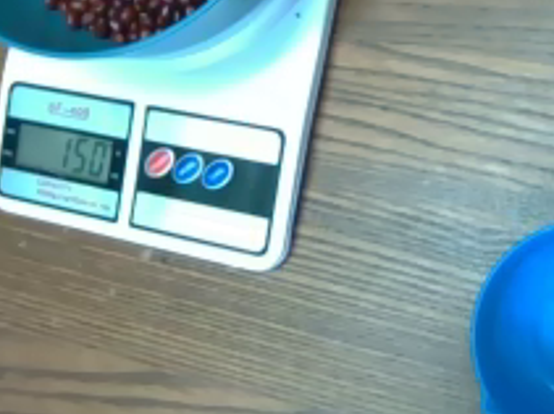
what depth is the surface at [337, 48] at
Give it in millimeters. 382 mm
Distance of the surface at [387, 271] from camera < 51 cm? yes
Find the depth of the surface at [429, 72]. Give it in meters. 0.367 m
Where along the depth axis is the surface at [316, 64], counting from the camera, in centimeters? 36.3 cm
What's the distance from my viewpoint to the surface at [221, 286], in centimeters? 39.6 cm
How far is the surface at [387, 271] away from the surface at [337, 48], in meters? 0.102 m
